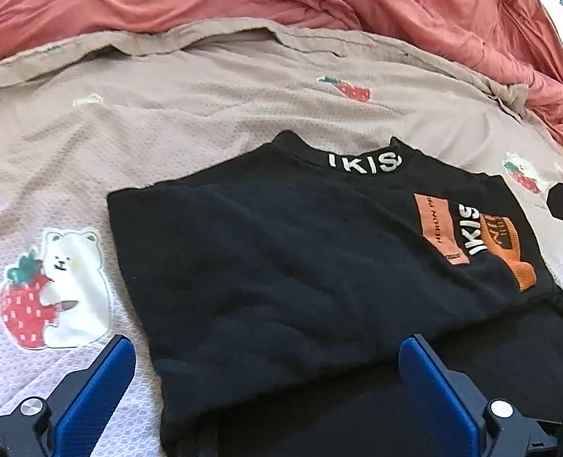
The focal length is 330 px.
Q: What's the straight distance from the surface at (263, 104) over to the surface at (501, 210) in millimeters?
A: around 277 mm
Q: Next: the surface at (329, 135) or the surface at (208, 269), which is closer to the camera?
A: the surface at (208, 269)
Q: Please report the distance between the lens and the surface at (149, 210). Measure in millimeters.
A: around 196 mm
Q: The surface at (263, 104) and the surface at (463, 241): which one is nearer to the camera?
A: the surface at (463, 241)
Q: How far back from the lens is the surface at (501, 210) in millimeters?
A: around 293 mm
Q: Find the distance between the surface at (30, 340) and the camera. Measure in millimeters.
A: around 144 mm
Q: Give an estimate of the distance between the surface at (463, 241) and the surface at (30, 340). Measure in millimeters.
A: around 338 mm
